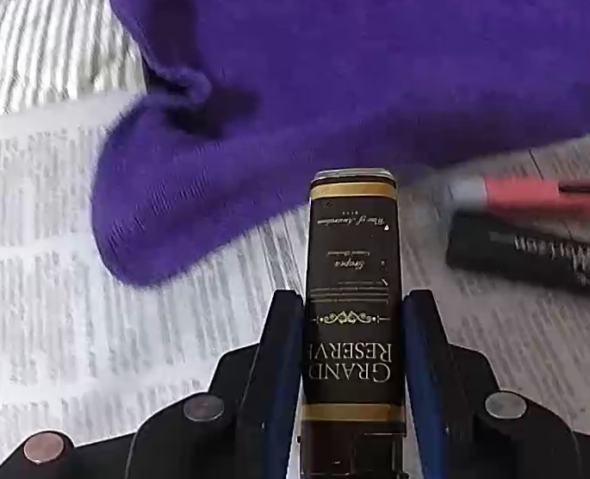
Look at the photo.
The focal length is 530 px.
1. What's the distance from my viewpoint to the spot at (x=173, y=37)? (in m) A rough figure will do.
Estimated at 0.22 m.
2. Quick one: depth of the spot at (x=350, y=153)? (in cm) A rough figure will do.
Roughly 18 cm.
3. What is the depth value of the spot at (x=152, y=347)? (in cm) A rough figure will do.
Depth: 18 cm.
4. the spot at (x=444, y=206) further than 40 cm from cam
no
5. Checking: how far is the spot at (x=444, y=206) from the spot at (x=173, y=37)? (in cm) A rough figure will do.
Looks like 14 cm.
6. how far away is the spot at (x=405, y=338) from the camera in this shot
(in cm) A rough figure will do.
The spot at (x=405, y=338) sits about 11 cm away.
